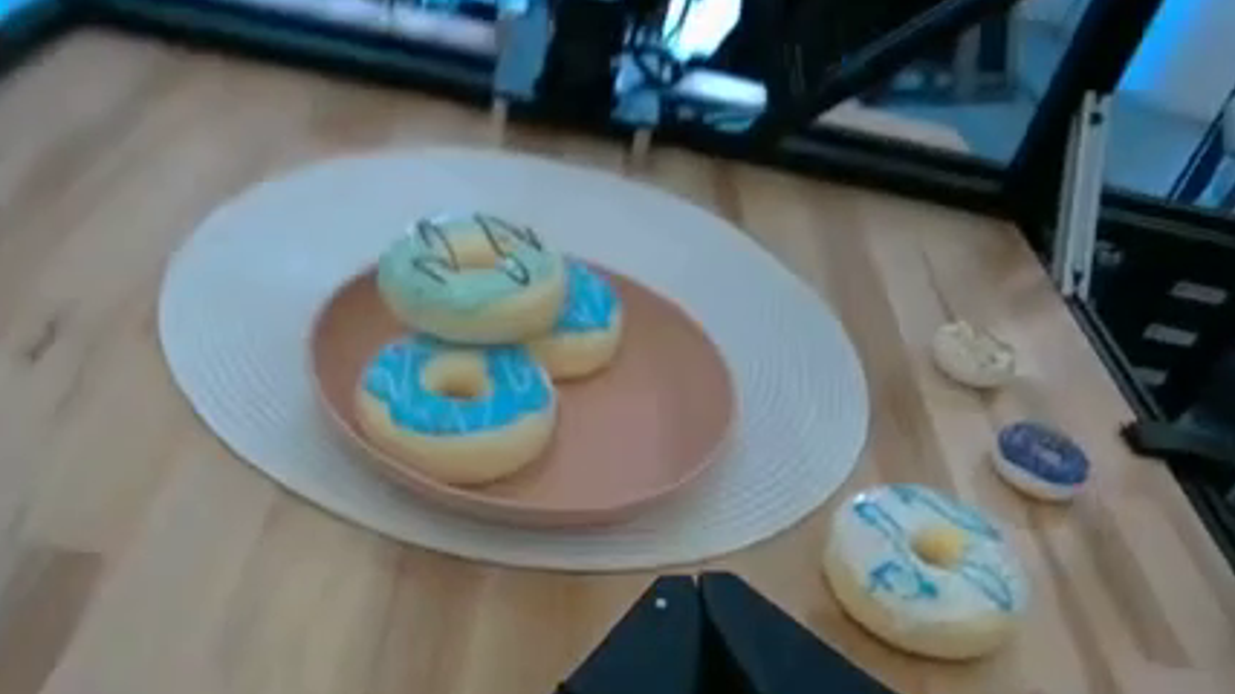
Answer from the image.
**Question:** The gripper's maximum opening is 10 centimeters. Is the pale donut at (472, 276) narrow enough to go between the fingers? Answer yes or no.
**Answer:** yes

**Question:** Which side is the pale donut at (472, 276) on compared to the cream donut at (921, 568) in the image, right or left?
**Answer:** left

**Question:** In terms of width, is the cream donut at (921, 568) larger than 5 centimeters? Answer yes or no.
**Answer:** yes

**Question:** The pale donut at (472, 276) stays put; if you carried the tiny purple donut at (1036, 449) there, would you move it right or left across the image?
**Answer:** left

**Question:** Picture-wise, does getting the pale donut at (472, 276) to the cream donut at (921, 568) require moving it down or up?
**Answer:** down

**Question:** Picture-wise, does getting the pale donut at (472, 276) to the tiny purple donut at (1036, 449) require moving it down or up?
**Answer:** down

